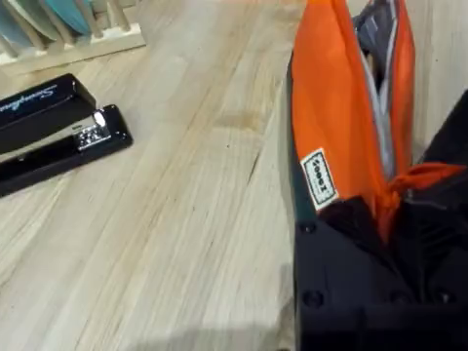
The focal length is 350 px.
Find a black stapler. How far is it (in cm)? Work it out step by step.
Position in the image: (47, 132)
Opposite edges: (23, 90), (56, 174)
Size in the image = √((56 - 23)² + (174 - 90)²) = 90 px
Actual size ≈ 6.7 cm
Depth = focal length × actual size / size in the image = 350 × 6.7 / 90 = 26.1 cm
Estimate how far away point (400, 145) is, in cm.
19.2
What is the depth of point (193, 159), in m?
0.291
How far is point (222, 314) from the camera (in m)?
0.234
